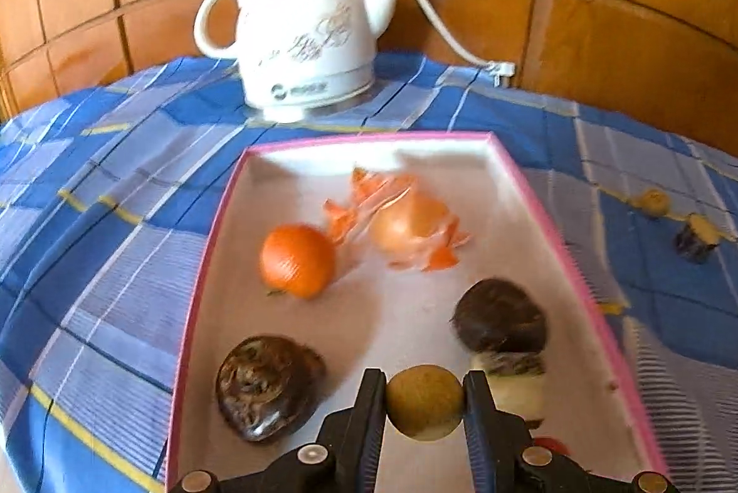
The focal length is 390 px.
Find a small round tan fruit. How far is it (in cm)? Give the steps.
Location: (426, 402)
Endpoints: (424, 364), (424, 441)
Size in pixels = 441 − 364 = 77 px
Real size ≈ 2.3 cm
Distance from the camera = focal length × real size ÷ size in pixels = 390 × 2.3 ÷ 77 = 11.6 cm
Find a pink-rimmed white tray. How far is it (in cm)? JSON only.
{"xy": [363, 144], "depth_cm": 26.8}
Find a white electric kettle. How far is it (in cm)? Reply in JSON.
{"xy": [306, 31], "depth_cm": 28.6}
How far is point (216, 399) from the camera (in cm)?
15.5
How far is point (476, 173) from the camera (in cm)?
28.3
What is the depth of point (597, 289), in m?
0.20
